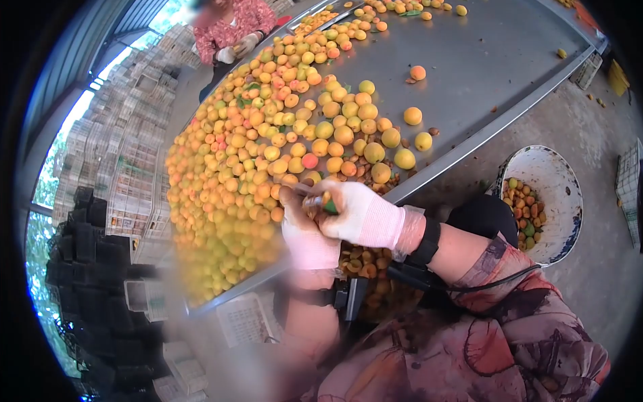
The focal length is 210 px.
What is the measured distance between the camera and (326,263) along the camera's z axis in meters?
0.27

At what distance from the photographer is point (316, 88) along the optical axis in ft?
1.98

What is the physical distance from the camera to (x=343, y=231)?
0.836 feet

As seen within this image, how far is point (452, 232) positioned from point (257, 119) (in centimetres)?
60.7

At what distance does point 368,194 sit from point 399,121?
0.981 feet

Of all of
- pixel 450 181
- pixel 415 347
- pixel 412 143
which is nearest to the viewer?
pixel 415 347

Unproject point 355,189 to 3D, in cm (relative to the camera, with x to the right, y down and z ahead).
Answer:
(4.2, -1.4, 25.3)

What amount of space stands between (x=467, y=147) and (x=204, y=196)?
0.78 m

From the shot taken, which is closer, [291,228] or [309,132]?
[291,228]

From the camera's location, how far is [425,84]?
42.1 centimetres

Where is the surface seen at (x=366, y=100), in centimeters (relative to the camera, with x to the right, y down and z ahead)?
(10.8, -25.2, 46.9)

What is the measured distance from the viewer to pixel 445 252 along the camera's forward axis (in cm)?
21.7

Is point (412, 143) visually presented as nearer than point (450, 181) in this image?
Yes

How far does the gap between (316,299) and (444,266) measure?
6.87 inches

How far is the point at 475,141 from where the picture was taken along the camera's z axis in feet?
1.02

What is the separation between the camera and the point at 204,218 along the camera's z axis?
0.66m

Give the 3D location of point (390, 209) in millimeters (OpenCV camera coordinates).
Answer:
(86, 10, 252)

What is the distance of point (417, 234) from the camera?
0.23 m

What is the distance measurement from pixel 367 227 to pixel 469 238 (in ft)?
0.45

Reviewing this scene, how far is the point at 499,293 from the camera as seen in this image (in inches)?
6.66

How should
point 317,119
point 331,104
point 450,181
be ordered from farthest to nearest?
point 450,181, point 317,119, point 331,104

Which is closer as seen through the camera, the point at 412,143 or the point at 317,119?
the point at 412,143

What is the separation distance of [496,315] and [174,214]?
41.05 inches
